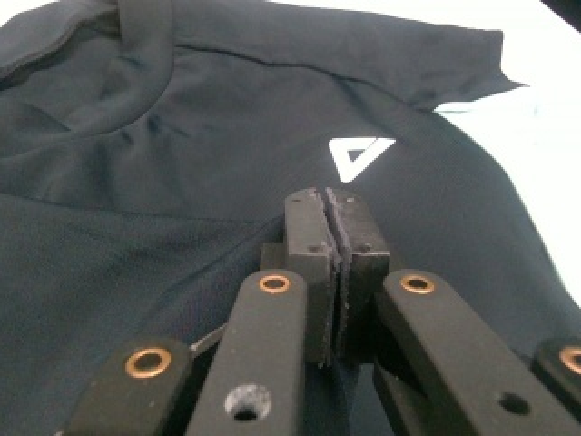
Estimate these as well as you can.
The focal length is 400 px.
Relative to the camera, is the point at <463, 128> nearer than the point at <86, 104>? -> Nope
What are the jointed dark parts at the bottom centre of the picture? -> Robot gripper fingers
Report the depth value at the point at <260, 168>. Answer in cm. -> About 15 cm.
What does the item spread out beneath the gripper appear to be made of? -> Dark fabric
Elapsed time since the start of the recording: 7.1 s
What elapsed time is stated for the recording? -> The stated elapsed time is 7.1 s.
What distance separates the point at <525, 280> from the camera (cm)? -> Estimated at 14 cm.
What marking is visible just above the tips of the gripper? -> There is a white triangular outline printed there.
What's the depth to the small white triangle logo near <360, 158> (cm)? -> Around 14 cm.
